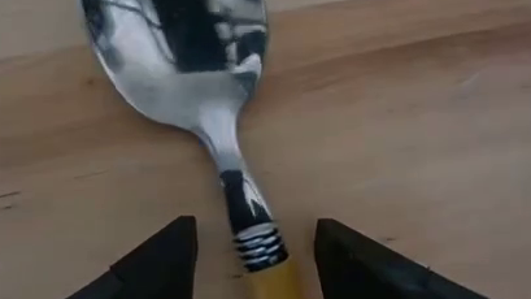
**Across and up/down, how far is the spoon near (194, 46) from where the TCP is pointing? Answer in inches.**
0.7 inches left and 1.9 inches up

